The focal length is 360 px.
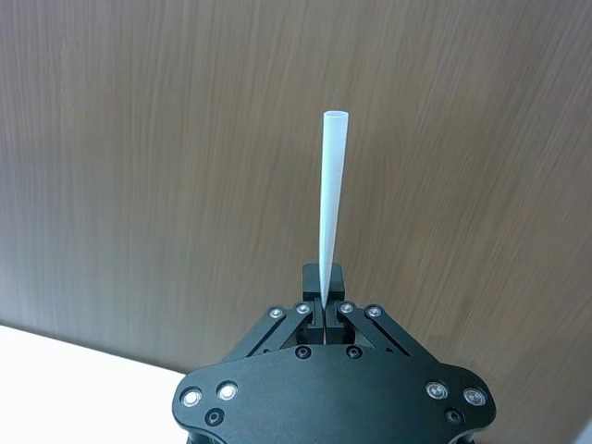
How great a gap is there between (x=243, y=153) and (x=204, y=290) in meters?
0.147

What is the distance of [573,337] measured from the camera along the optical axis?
1.066 feet

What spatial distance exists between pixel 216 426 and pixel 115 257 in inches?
12.18

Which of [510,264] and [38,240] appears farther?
[38,240]

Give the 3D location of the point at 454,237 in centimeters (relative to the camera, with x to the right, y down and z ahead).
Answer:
(13.4, 1.3, 31.0)

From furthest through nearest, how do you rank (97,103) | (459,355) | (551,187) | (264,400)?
(459,355), (97,103), (551,187), (264,400)

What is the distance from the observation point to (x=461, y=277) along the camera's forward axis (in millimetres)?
322

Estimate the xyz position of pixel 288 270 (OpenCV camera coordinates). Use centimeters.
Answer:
(-0.9, 4.6, 34.3)

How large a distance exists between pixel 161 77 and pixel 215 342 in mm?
263

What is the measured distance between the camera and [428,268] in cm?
32.3

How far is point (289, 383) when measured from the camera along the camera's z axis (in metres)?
0.110

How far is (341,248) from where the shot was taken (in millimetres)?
328

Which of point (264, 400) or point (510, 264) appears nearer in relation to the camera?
point (264, 400)

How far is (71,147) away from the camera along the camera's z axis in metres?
0.329

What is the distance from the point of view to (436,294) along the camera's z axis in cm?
33.1

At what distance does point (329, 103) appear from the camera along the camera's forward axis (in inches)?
11.24

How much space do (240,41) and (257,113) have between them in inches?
2.16

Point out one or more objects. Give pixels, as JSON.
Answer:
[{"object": "white straw", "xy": [328, 198]}]
